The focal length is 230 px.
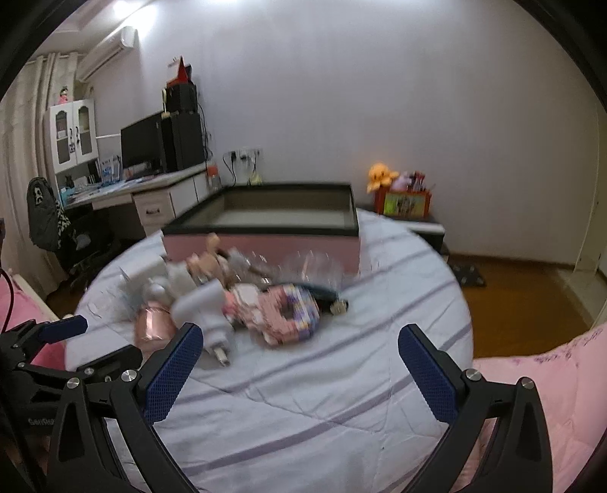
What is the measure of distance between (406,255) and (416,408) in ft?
0.73

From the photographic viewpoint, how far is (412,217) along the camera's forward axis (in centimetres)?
123.4

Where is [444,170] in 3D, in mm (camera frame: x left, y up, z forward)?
(-960, 586, 1235)

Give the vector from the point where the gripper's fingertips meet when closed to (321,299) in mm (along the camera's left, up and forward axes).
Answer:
(-21, -1, 92)

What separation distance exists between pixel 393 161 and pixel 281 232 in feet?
4.35

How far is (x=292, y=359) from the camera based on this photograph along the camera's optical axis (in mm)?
177

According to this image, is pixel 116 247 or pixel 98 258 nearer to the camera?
pixel 98 258

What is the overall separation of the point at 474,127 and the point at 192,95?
1.85 meters

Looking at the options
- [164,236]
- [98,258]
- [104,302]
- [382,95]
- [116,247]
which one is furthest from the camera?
[116,247]

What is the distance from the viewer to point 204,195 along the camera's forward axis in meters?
1.40

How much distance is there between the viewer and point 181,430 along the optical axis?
0.12 m

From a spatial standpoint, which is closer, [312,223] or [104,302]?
[104,302]

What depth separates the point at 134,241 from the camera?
203.1cm

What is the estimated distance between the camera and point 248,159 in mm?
1422

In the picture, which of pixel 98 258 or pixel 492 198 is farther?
pixel 98 258

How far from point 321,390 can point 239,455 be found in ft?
0.25

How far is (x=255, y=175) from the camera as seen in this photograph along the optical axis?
142.5 centimetres

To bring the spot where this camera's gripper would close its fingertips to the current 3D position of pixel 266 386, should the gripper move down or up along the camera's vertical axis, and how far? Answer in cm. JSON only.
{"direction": "down", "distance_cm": 5.8}

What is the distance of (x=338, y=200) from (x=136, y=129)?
1.74 meters

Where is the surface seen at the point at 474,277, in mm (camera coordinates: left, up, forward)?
(-1253, -123, 1324)

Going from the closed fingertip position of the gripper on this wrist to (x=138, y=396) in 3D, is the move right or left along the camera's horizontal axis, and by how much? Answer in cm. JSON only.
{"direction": "left", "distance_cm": 5.6}

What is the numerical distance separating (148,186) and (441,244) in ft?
5.41

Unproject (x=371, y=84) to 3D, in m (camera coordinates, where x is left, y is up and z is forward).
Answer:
(-0.438, 1.051, 1.059)

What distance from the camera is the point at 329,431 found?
0.12m

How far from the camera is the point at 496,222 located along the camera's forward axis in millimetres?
1303

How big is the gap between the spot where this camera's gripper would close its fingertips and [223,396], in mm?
88

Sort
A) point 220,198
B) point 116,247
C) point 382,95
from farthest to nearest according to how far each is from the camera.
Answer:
1. point 116,247
2. point 382,95
3. point 220,198
